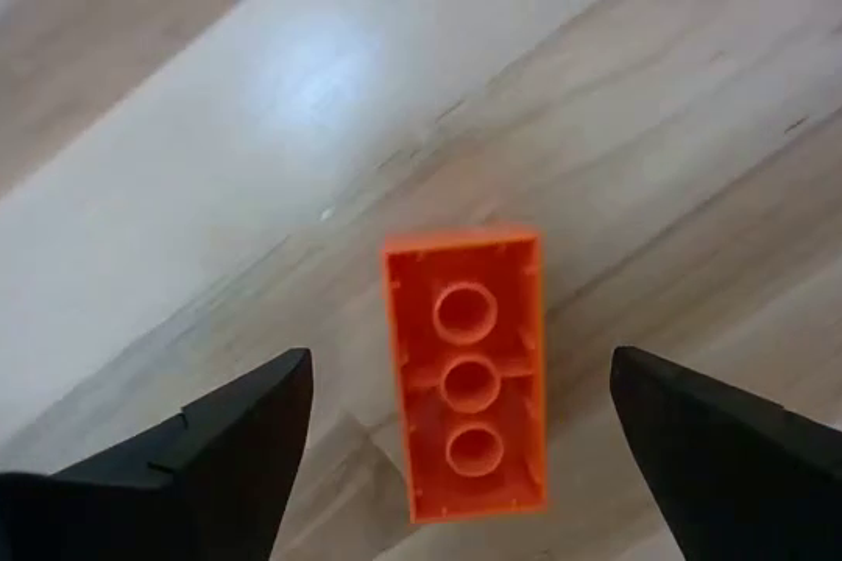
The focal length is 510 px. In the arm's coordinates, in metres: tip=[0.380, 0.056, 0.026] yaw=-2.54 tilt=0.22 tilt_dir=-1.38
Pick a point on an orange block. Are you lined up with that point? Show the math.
Orange block: pixel (463, 275)
Where the gripper would land: (461, 372)
Error right in the picture ≈ 0.000 m
Error up in the picture ≈ 0.022 m
Picture right, in the arm's axes = (cos(yaw), sin(yaw)) = (cos(-2.54), sin(-2.54)) = (-0.824, -0.566)
Picture up, in the arm's axes = (-sin(yaw), cos(yaw)) = (0.566, -0.824)
Move = error right × picture right + error up × picture up = 0.000 × (-0.824, -0.566) + 0.022 × (0.566, -0.824) = (0.012, -0.018) m
New position = tip + move = (0.380, 0.056) + (0.012, -0.018) = (0.392, 0.038) m
Length of the move = √(0.012² + (-0.018)²) = 0.022 m
Lined up (within 0.02 m)? 0.022 ≥ 0.02, so no
